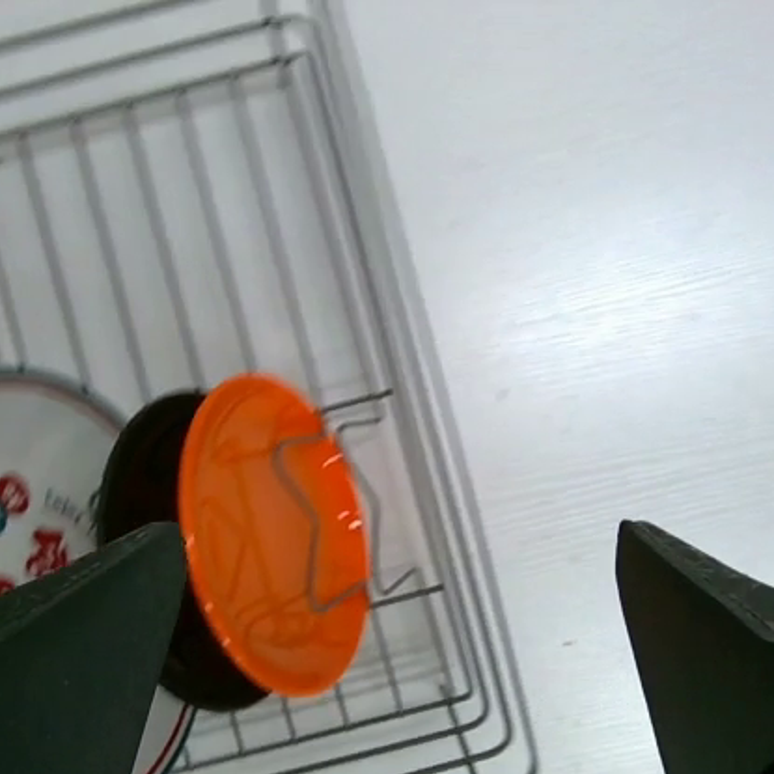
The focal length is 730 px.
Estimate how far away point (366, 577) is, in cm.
37.6
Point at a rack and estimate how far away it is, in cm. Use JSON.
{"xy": [129, 200], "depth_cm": 41.6}
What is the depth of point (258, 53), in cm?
41.6
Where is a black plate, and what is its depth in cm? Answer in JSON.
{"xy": [138, 495], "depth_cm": 29.5}
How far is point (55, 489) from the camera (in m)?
0.338
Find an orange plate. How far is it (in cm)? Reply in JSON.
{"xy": [271, 521], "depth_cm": 32.4}
